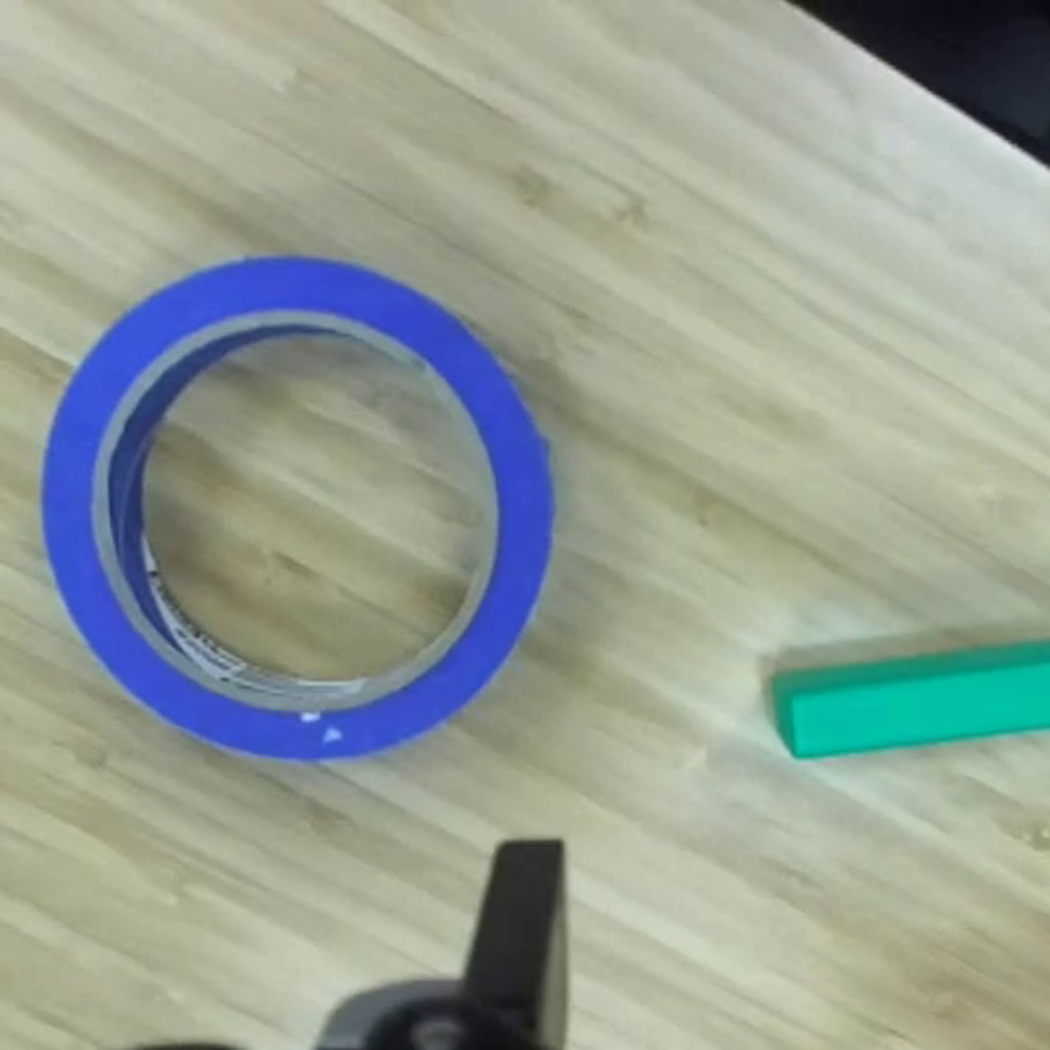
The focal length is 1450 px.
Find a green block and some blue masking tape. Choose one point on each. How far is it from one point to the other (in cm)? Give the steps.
Green block: at (993, 695), depth ≈ 30.6 cm
Blue masking tape: at (522, 496), depth ≈ 29.7 cm
Difference in the image plane ≈ 10.7 cm
Depth difference = 30.6 − 29.7 = 0.9 cm
Distance = √(difference in the image plane² + depth difference²) = √(10.7² + 0.9²) = 10.7 cm
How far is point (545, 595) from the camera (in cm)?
32.4
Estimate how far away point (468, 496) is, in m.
0.32
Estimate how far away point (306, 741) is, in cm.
30.2
